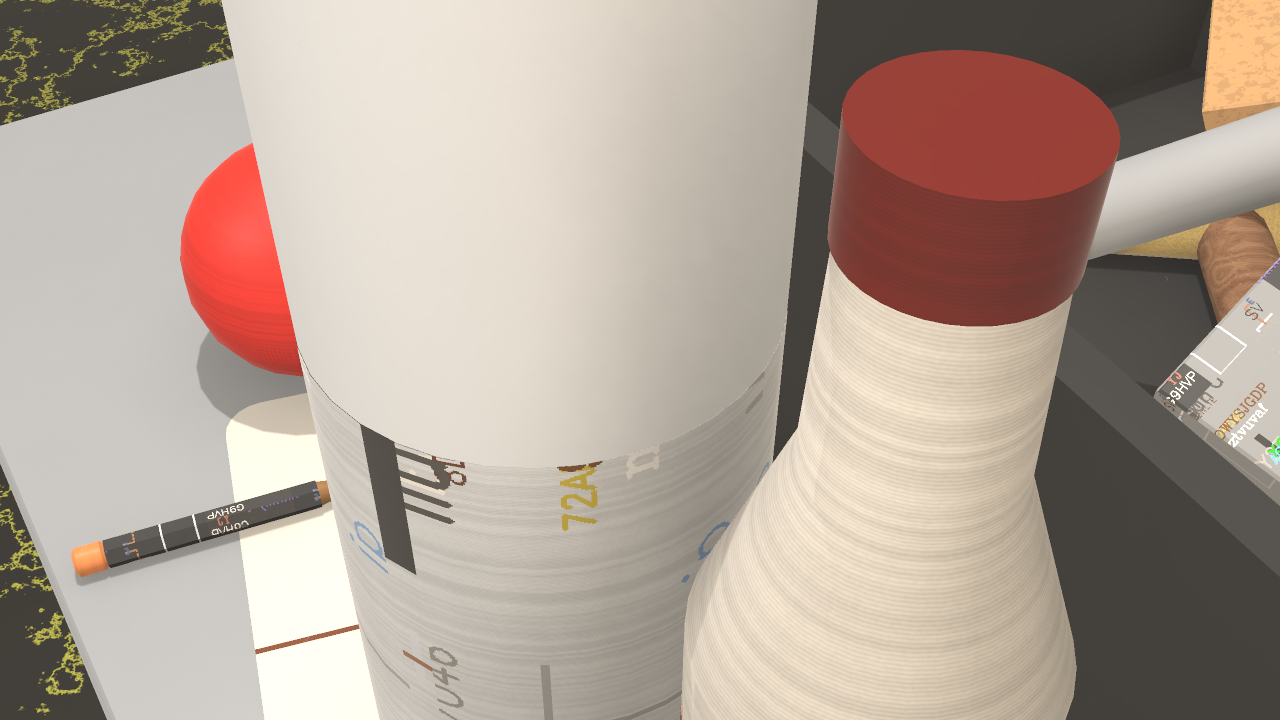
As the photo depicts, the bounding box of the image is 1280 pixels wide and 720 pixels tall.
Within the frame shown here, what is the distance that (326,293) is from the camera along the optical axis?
208 mm

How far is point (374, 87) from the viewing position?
0.174 m

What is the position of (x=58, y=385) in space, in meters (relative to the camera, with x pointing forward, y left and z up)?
(0.455, 0.191, -0.008)

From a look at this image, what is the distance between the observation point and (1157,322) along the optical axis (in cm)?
47.5

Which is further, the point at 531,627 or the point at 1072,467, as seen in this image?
the point at 1072,467

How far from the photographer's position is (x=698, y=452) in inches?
8.99

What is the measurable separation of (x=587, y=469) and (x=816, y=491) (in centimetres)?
4.8

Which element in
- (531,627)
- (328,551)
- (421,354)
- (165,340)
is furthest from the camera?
(165,340)

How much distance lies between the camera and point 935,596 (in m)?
0.180

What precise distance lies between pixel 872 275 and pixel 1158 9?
470 millimetres

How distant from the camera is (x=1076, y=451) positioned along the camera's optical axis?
287 millimetres

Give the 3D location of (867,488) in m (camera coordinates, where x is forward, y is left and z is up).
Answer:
(0.173, -0.028, -0.016)

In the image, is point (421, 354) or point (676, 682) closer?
point (421, 354)

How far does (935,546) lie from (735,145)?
0.199 ft

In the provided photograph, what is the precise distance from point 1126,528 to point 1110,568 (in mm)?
13

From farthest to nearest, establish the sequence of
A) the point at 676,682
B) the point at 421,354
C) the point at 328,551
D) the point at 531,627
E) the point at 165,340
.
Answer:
1. the point at 165,340
2. the point at 328,551
3. the point at 676,682
4. the point at 531,627
5. the point at 421,354

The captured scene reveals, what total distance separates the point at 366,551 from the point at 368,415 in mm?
41

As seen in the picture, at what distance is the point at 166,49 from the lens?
211.3cm

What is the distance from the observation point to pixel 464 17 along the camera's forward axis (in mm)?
165

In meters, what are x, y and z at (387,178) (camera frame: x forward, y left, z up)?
(0.184, 0.033, 0.024)

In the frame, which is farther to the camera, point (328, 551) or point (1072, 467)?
point (328, 551)

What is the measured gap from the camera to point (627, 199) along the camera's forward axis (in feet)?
0.609

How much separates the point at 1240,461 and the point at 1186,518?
3.51 inches
